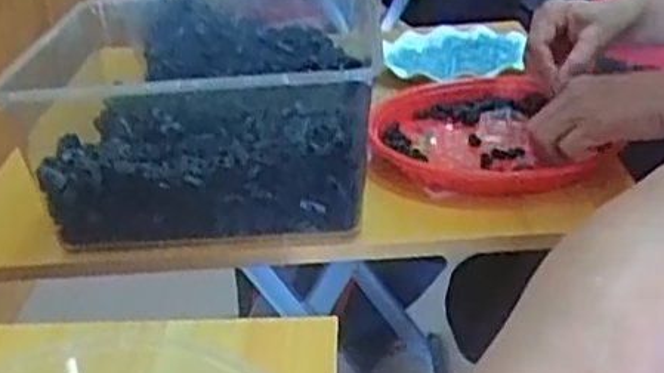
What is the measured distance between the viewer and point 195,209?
0.70 meters

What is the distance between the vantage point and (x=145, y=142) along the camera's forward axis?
33.84 inches

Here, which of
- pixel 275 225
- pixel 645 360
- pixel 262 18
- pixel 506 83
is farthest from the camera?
pixel 262 18

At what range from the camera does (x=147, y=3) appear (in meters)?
1.04

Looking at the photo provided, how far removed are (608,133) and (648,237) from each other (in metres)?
0.41

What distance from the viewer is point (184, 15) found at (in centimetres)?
103.3

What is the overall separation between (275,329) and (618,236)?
28.9 centimetres

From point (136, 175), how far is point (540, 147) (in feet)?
1.08

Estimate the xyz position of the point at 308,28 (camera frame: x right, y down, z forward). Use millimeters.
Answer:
(-30, -196, 1103)

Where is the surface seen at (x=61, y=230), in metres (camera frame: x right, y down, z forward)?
(-0.218, 0.035, 0.709)

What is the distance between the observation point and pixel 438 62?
1.00 meters

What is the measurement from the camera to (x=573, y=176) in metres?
0.74

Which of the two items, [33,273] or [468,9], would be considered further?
[468,9]

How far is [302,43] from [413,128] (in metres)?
0.26

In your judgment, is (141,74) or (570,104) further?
(141,74)

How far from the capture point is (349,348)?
120.0cm

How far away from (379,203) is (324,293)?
0.44 meters

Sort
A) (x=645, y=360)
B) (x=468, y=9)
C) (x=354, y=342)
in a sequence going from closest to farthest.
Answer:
(x=645, y=360), (x=354, y=342), (x=468, y=9)

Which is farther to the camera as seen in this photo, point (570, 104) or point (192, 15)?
point (192, 15)

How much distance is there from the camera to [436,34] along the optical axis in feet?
3.77

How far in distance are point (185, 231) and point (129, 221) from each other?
0.148 ft

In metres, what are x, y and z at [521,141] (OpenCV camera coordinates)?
(0.183, -0.044, 0.861)

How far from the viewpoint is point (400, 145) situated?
85.4 centimetres
